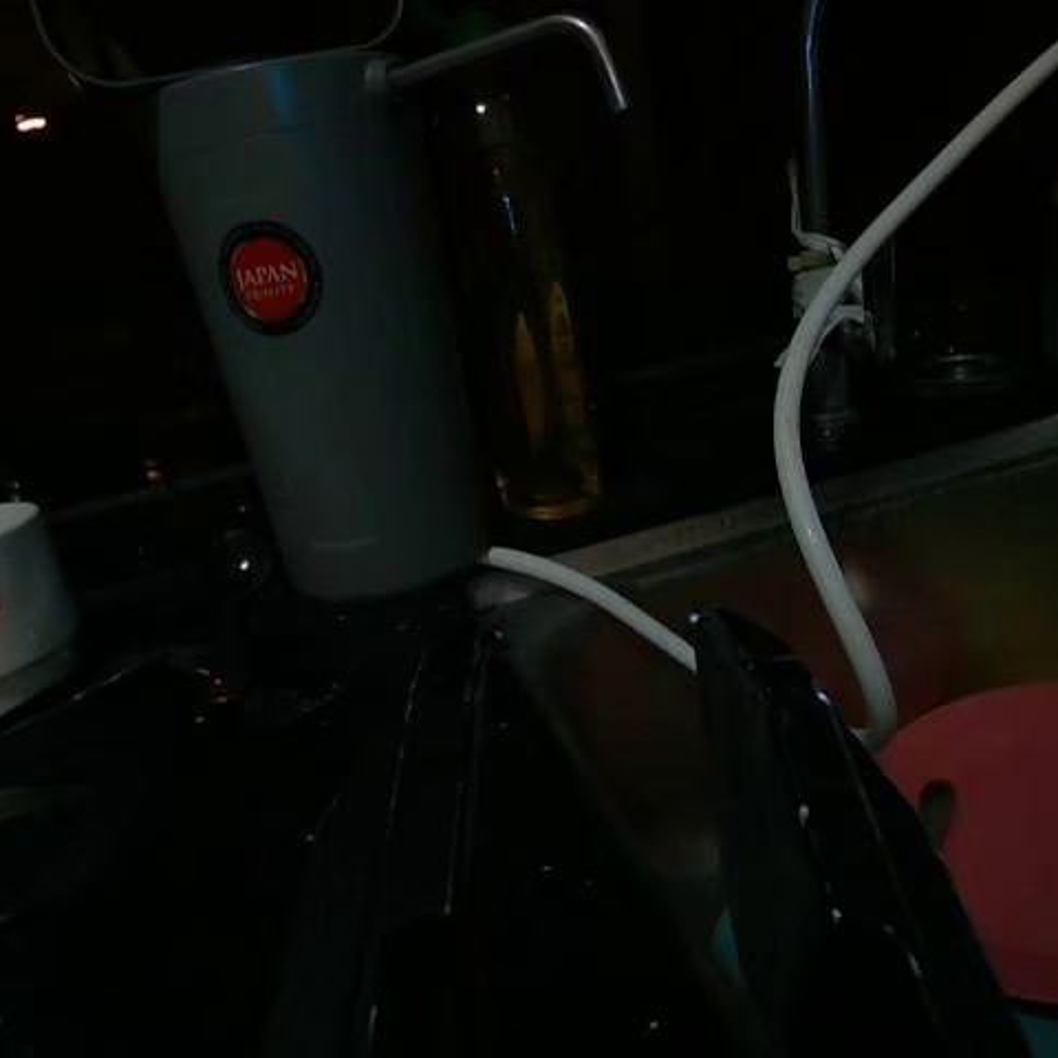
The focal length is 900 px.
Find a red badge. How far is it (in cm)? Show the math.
Location: (270, 263)
Endpoints: (272, 225), (272, 333)
Span in pixels = 333 - 225 = 108 px
True span ≈ 4.6 cm
Depth = focal length * true span / span in pixels = 900 * 4.6 / 108 = 38.3 cm
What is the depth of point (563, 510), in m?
0.519
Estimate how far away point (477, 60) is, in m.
0.362
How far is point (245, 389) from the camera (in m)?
0.420
